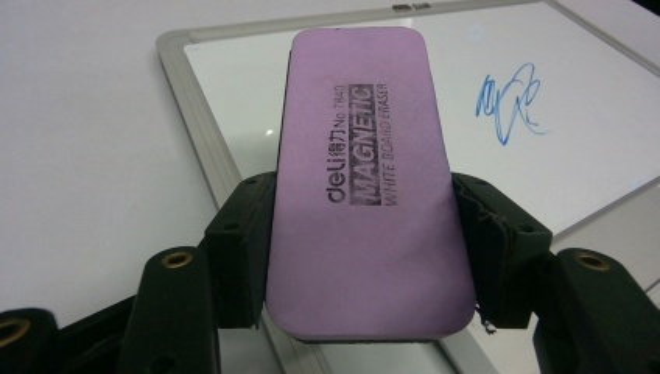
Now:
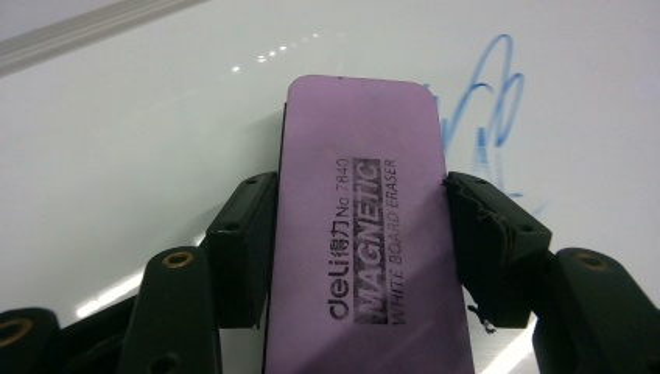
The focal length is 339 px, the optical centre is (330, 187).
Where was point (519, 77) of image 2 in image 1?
[537, 82]
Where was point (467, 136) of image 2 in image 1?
[510, 99]
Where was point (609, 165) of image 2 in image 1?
[586, 126]
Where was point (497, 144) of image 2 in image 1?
[525, 105]
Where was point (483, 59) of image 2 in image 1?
[518, 71]
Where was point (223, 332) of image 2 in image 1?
on the gripper
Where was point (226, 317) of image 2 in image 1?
on the gripper
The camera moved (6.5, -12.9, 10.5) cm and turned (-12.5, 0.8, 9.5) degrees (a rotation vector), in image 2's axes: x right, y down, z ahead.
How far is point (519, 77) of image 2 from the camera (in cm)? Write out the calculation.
In image 1: (537, 82)
Lens distortion: small
Corrected for the turn = (537, 82) rotated by (12.5, -0.8, -9.5) degrees = (525, -42)
Disparity in y = -42 − 77 = -119 px
Pixels from centre = -42 − 187 = -229 px
Depth = (focal length × move down − pixels from centre × move ahead) / disparity = (339 × (-12.9) − (-229) × 10.5) / (-119) = (-4373.1 − (-2404.5)) / (-119) = -1968.6 / (-119) = 16.5 cm
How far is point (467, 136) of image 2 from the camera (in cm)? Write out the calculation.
In image 1: (510, 99)
Lens distortion: small
Corrected for the turn = (510, 99) rotated by (12.5, -0.8, -9.5) degrees = (496, -17)
Disparity in y = -17 − 136 = -153 px
Pixels from centre = -17 − 187 = -204 px
Depth = (focal length × move down − pixels from centre × move ahead) / disparity = (339 × (-12.9) − (-204) × 10.5) / (-153) = (-4373.1 − (-2142)) / (-153) = -2231.1 / (-153) = 14.6 cm
